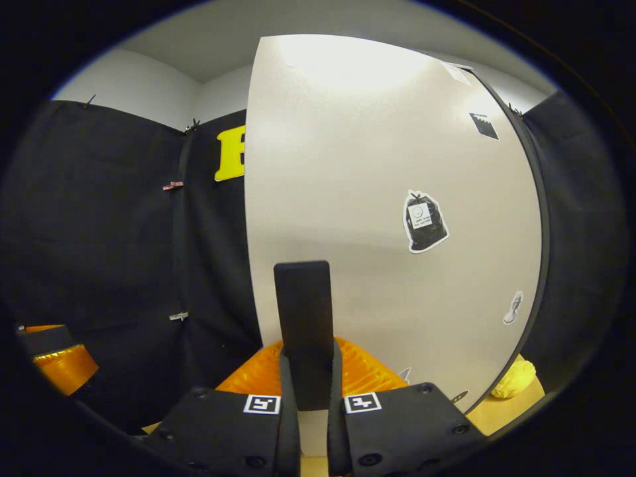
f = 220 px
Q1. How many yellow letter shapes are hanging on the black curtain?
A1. One yellow letter shape is visible on the curtain.

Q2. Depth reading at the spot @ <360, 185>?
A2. 14.0 centimeters

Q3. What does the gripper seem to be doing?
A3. Holding a dark, flat, upright object

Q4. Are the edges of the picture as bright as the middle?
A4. No, the edges fade into dark shadow while the middle is brightly lit.

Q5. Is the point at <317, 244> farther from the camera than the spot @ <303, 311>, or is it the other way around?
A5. the point at <317, 244>

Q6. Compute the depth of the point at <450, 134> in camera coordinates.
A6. 13.3 centimeters

